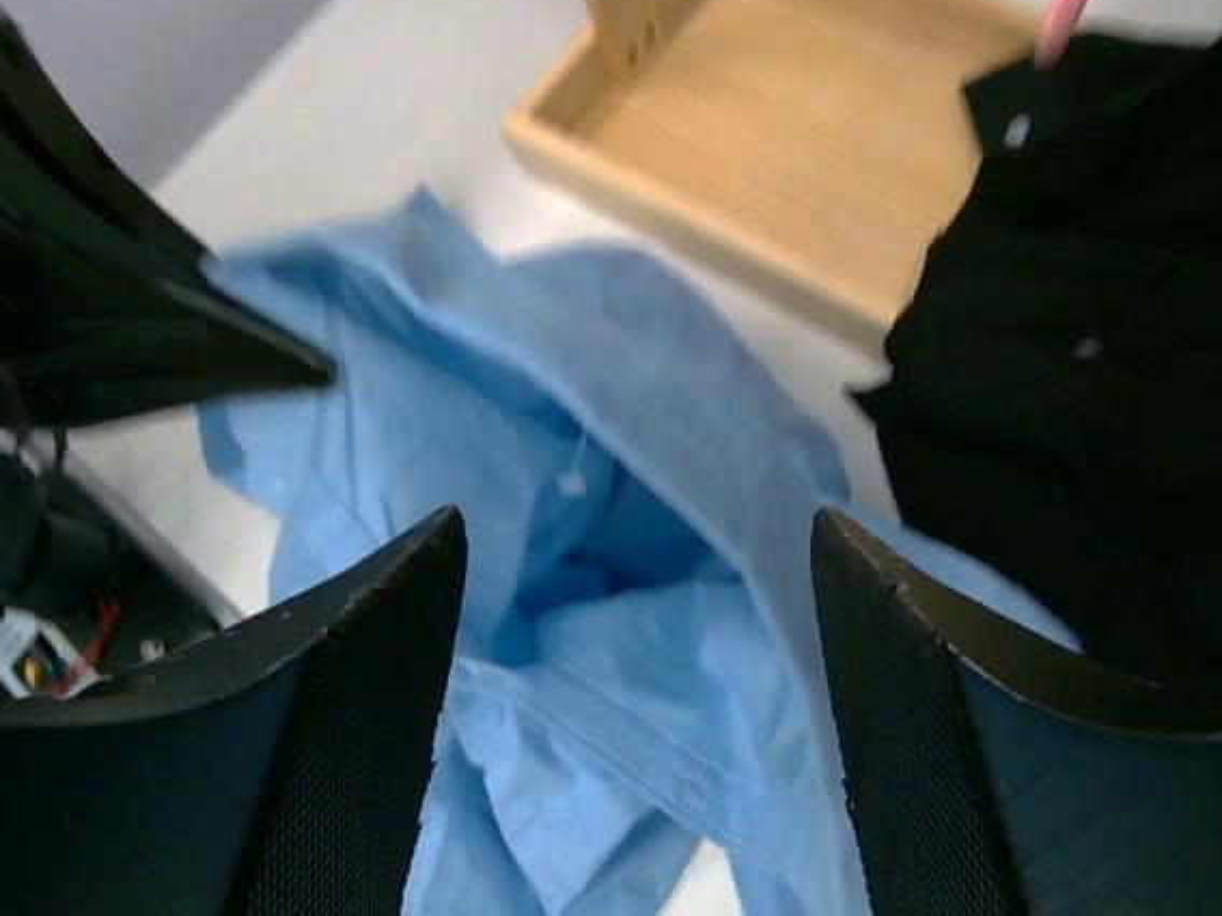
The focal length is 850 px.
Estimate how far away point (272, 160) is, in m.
0.687
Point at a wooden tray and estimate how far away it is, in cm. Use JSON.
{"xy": [753, 102], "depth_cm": 59.8}
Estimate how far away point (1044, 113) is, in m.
0.503
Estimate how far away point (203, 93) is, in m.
0.765
